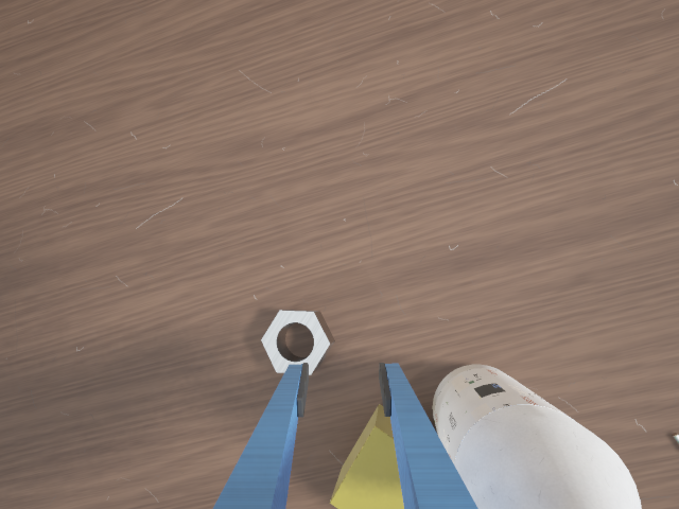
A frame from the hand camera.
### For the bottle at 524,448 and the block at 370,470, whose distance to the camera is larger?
The block

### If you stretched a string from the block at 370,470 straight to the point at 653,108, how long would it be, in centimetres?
27.9 centimetres

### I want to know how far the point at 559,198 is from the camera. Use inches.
10.0 inches

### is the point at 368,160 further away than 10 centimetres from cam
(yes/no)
Yes

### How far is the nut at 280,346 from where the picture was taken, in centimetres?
25.6 centimetres

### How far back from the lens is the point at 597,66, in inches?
10.2 inches

